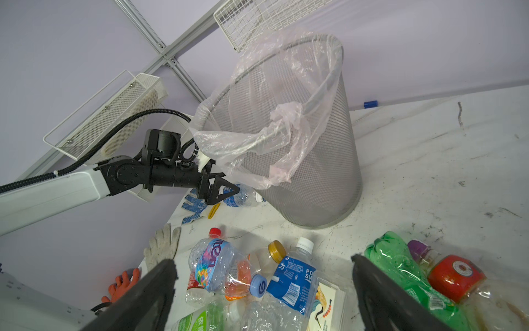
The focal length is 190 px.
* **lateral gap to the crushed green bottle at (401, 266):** 19.1 cm right
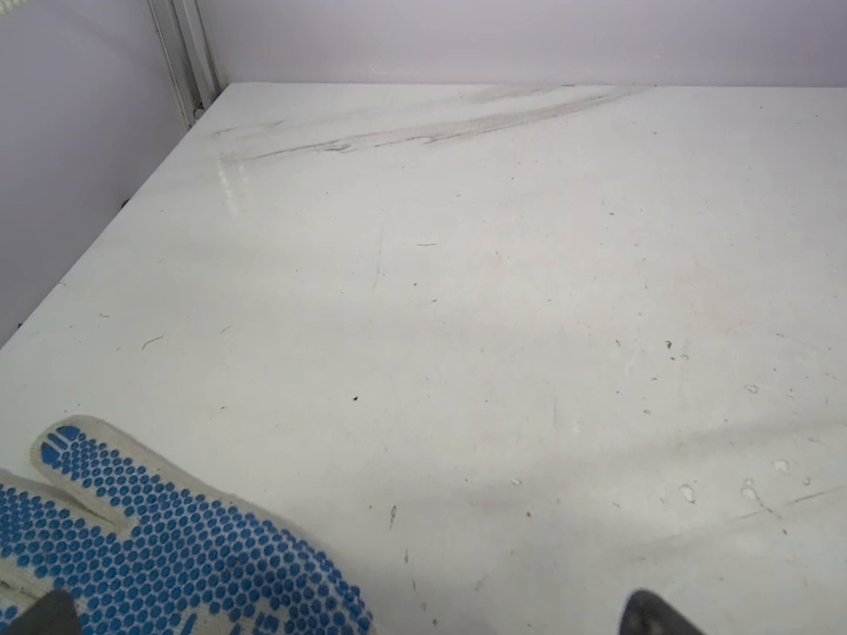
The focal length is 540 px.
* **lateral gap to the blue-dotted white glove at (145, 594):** 6.5 cm left
